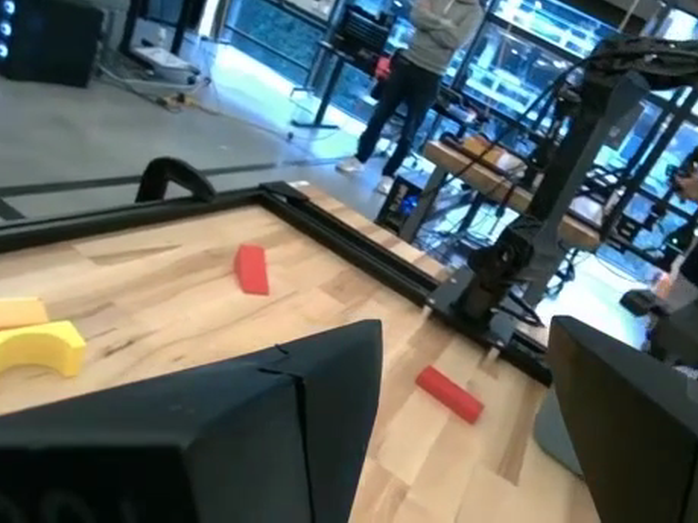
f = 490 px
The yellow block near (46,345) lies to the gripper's left.
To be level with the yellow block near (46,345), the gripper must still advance 0.21 m.
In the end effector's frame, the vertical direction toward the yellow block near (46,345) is down.
